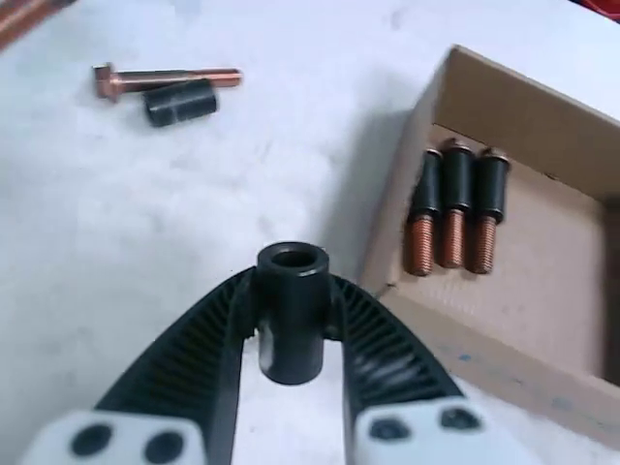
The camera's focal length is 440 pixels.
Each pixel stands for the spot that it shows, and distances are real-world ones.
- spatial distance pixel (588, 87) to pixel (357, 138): 20.3 cm
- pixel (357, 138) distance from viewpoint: 24.7 cm
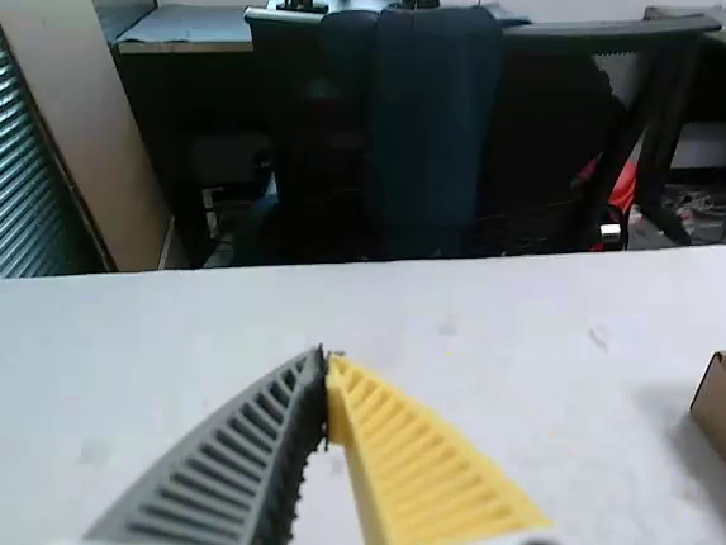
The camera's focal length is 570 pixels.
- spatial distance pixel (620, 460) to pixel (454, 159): 28.3 cm
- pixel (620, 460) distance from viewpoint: 32.5 cm
